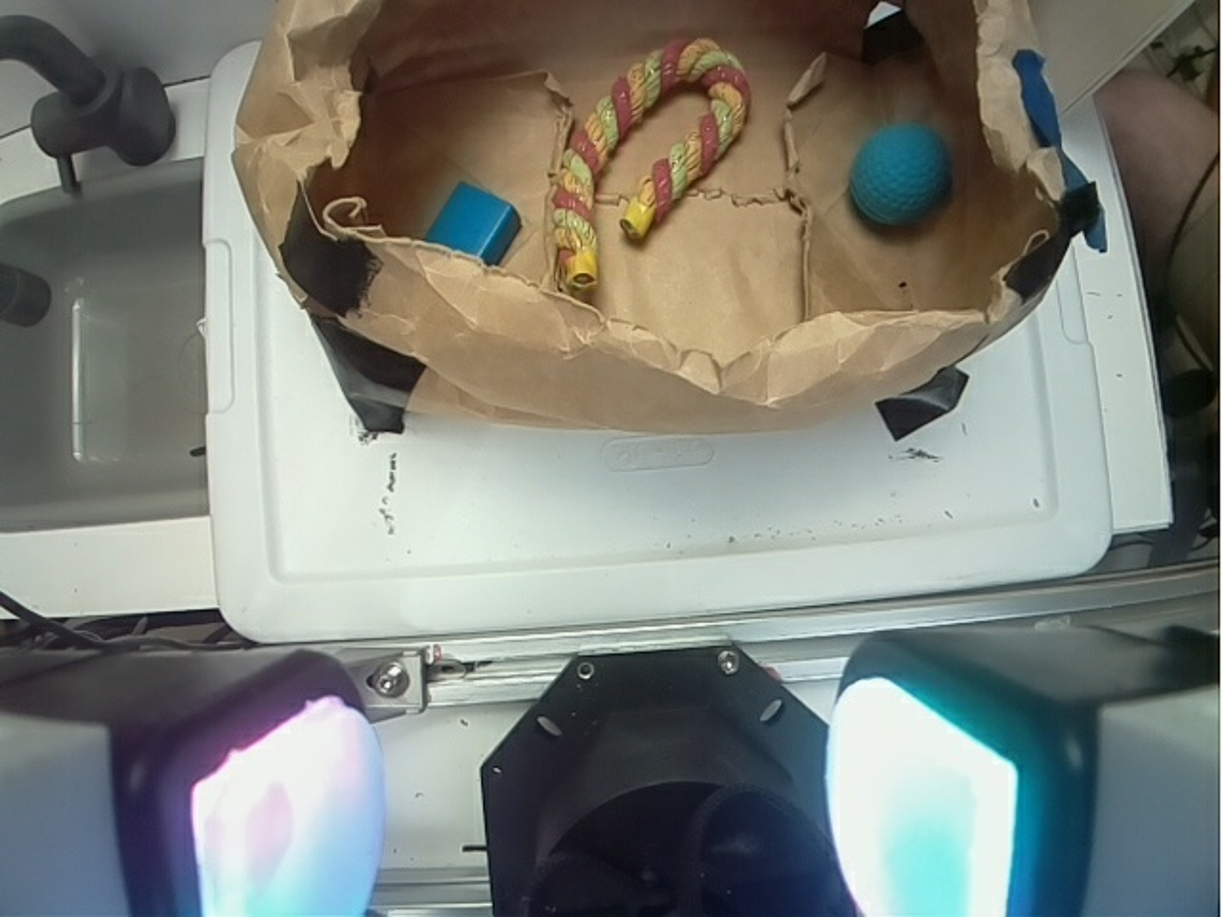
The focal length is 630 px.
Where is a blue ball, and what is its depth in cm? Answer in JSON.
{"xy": [902, 167], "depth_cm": 25.3}
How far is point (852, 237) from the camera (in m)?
0.28
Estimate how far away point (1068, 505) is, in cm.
27.1
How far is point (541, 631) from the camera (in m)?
0.28
